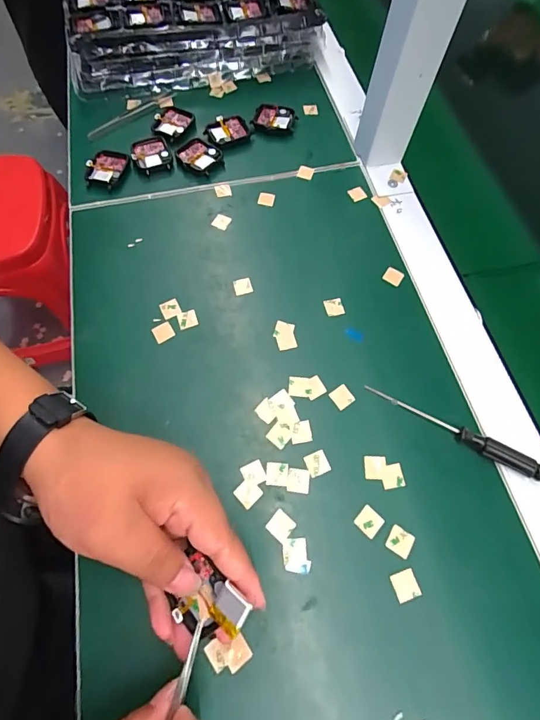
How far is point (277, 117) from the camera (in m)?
0.471
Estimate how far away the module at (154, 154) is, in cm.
44.8
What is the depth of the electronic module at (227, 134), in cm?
46.6
